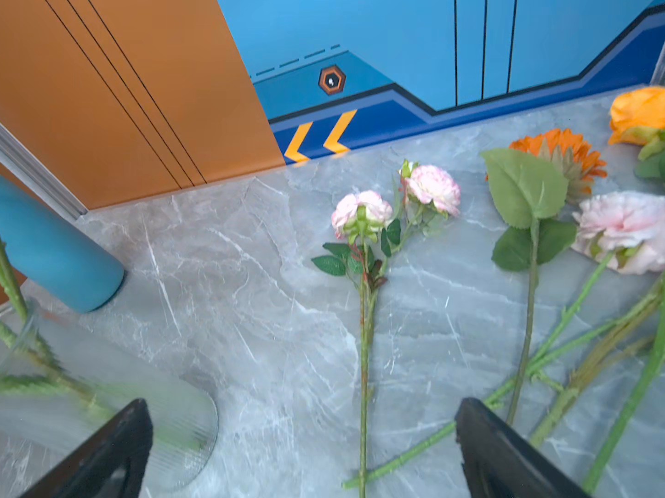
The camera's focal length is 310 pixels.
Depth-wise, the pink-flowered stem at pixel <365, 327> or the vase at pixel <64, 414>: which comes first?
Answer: The closer one is the vase.
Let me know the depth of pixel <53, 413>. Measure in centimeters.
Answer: Its depth is about 19 centimeters.
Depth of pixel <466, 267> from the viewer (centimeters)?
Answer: The camera is 35 centimeters from pixel <466, 267>.
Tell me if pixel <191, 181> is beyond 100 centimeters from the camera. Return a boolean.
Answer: false
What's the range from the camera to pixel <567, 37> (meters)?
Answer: Roughly 0.45 meters.
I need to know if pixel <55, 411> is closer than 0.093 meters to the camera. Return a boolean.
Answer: false
